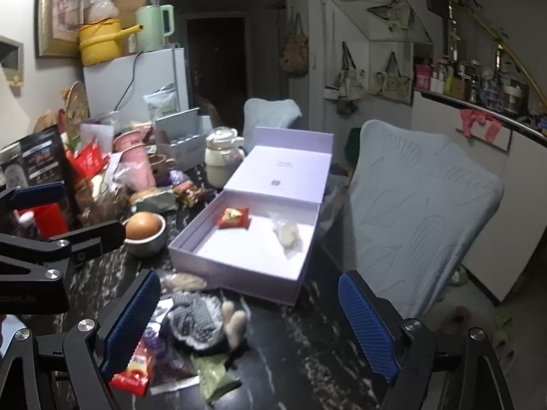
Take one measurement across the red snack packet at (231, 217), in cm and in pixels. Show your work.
Real size ≈ 6.4 cm
Endpoints: (219, 217), (249, 217)
Size in the image = 249 − 219 = 30 px
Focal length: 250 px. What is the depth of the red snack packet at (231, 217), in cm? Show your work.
Depth = focal length × real size ÷ size in the image = 250 × 6.4 ÷ 30 = 53.3 cm
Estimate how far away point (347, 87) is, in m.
1.90
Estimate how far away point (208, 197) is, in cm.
67.5
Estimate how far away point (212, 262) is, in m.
0.38
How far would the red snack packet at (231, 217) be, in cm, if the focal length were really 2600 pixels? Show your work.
Depth = focal length × real size ÷ size in the image = 2600 × 6.4 ÷ 30 = 554.7 cm
